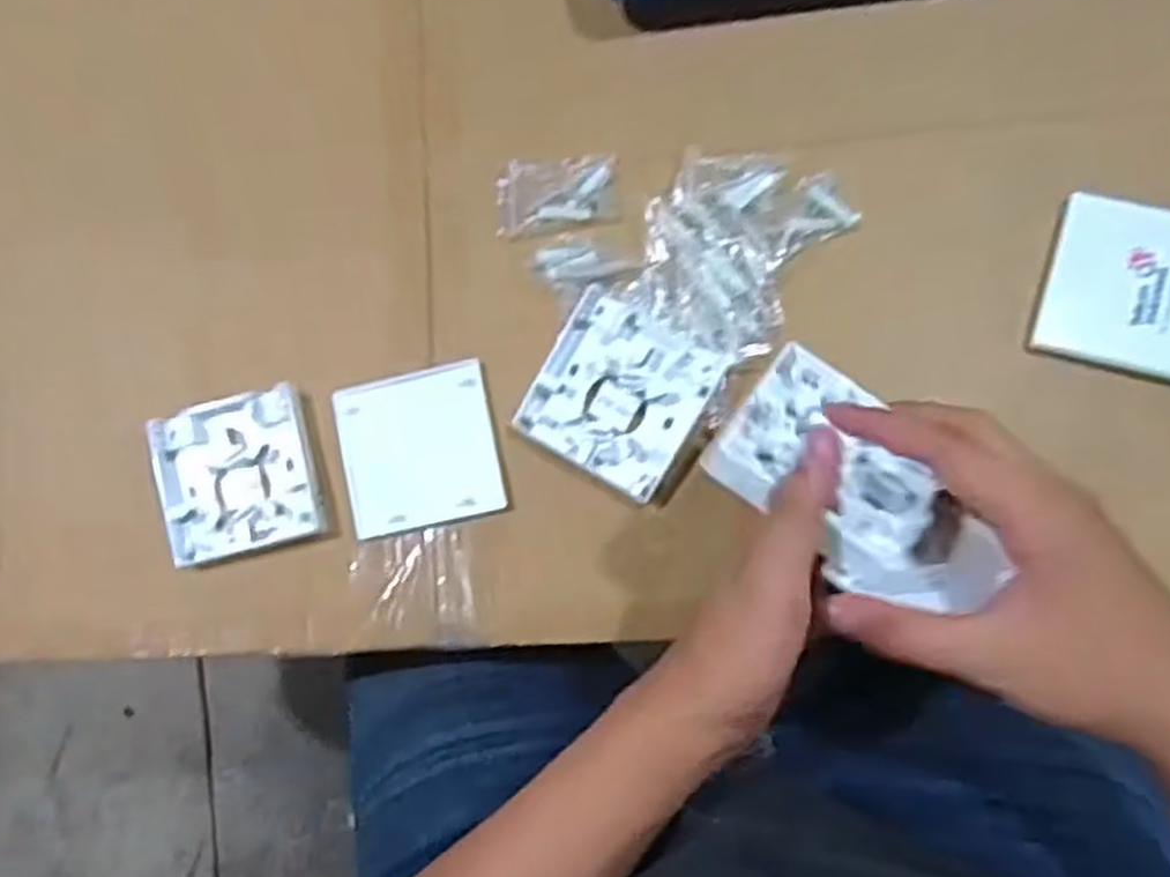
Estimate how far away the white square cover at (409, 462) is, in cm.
51.7
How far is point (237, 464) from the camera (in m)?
0.52
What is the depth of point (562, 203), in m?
0.51
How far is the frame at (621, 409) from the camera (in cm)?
49.9
